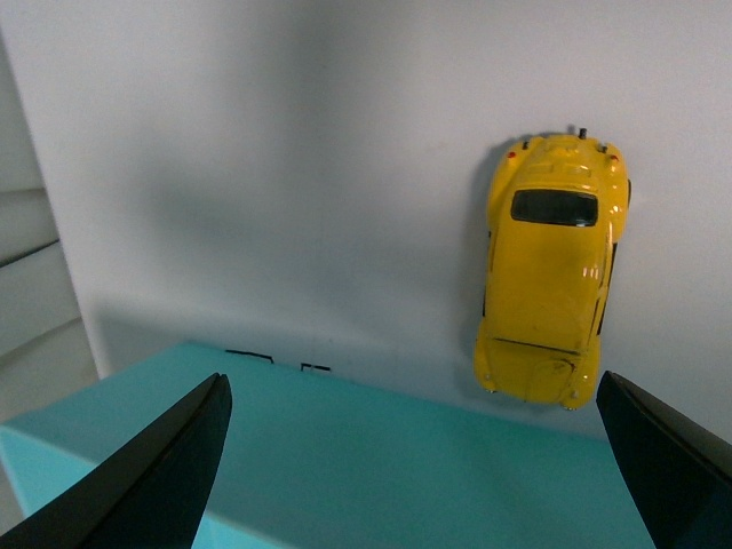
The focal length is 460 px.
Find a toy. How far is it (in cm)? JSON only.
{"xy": [561, 191], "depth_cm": 14.3}
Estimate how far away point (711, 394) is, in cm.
17.4
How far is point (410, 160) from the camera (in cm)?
19.5
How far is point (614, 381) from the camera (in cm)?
9.5
